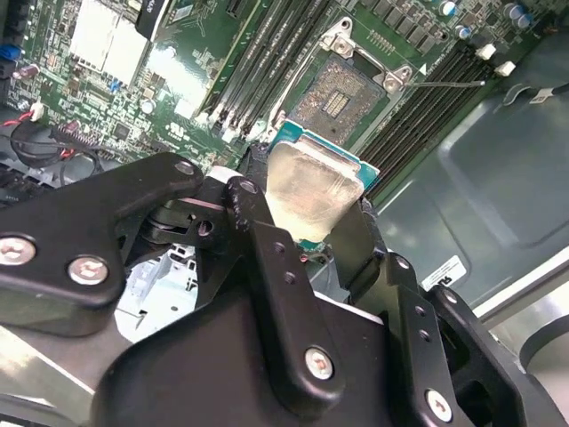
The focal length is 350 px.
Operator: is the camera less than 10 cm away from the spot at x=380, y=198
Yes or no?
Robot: no
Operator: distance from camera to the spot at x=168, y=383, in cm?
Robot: 5.4
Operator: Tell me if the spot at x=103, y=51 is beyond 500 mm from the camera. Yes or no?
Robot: no
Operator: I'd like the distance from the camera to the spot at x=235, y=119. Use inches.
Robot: 10.8
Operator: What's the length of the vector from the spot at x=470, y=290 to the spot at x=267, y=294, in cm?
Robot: 17.1
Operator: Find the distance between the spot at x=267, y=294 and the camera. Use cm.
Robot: 7.2
